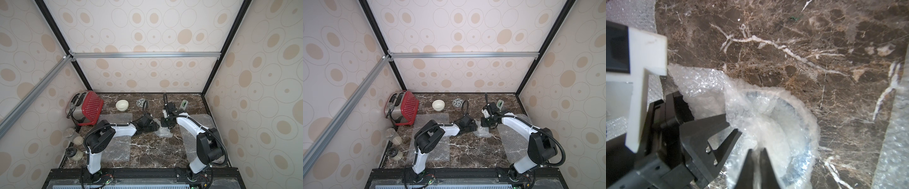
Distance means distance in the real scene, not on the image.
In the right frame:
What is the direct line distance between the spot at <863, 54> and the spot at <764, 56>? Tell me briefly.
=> Around 12.8 cm, point to point.
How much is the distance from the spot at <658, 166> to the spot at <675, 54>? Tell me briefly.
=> That's roughly 21.3 cm.
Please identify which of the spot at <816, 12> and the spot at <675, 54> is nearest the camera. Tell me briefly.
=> The spot at <816, 12>, I think.
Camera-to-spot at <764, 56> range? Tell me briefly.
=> Close to 17.0 cm.
